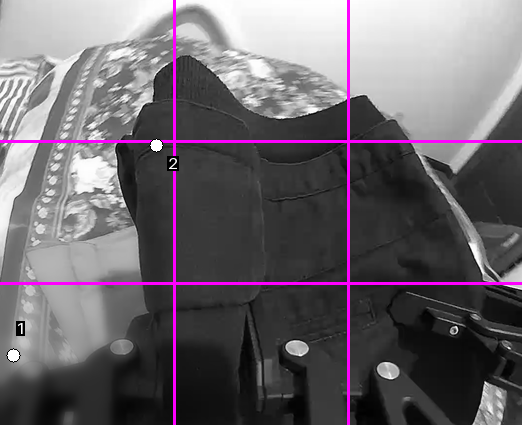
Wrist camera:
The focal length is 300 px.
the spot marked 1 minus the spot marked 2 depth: 9.1cm
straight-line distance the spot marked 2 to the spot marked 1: 26.0cm
